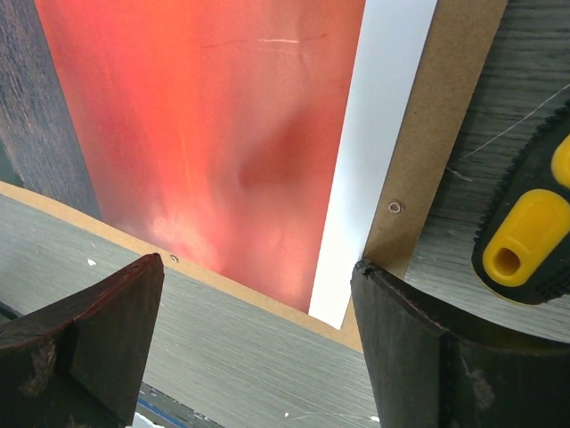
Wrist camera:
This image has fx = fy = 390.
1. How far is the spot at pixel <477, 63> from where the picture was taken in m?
The depth is 0.096 m.
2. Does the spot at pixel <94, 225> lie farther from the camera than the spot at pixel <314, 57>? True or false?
true
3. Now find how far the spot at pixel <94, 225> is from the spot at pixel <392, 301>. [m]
0.199 m or so.
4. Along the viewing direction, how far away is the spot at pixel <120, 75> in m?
The camera is 0.149 m from the spot at pixel <120, 75>.
